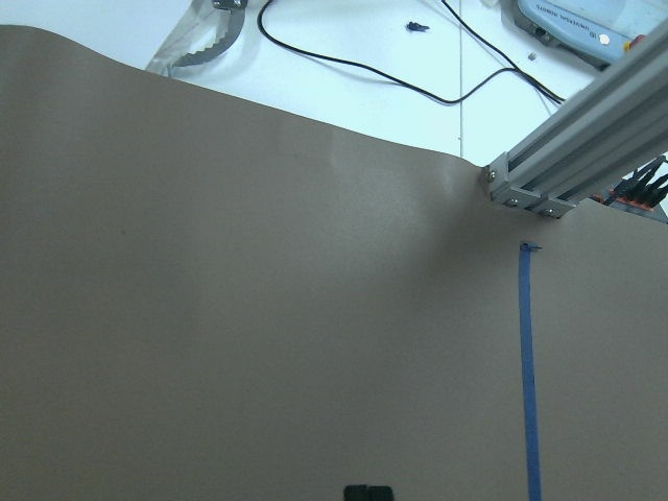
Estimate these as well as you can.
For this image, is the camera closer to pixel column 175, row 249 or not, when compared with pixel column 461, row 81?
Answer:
yep
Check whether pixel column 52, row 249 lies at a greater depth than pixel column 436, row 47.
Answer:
nope
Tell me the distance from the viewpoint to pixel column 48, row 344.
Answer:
253 mm
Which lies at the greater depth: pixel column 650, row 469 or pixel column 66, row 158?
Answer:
pixel column 650, row 469
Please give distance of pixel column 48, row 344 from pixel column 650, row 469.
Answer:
400 mm
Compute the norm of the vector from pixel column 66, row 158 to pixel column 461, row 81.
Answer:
440 mm
